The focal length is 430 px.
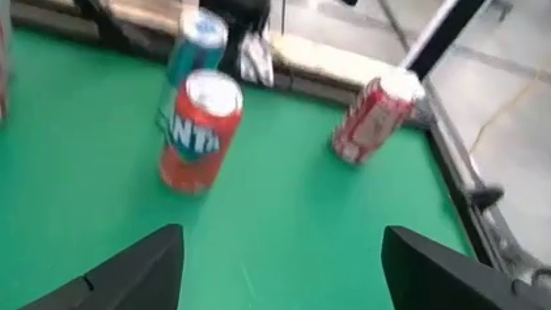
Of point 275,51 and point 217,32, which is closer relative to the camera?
point 217,32

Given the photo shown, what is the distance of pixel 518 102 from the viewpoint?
3363mm

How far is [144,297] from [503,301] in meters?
0.060

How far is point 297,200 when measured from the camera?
516 mm

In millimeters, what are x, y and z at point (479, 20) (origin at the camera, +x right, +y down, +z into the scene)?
(2020, -1338, 4390)

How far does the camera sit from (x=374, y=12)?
355.0cm

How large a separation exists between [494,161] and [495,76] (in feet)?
4.100

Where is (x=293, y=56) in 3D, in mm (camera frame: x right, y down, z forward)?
(29, -163, 717)

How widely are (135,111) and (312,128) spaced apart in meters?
0.250

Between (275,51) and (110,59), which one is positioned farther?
(275,51)

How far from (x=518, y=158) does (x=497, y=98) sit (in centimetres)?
68.9

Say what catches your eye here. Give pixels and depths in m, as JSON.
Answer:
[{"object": "orange Fanta can", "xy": [199, 130], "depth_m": 0.387}]

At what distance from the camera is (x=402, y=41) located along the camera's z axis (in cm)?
334.8

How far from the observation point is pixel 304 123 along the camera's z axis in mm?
624

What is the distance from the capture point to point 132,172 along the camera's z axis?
0.450 m

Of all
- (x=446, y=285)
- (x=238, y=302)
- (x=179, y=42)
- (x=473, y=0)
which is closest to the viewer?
(x=446, y=285)

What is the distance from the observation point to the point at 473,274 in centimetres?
7.9

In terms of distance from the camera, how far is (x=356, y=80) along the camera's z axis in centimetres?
73.3
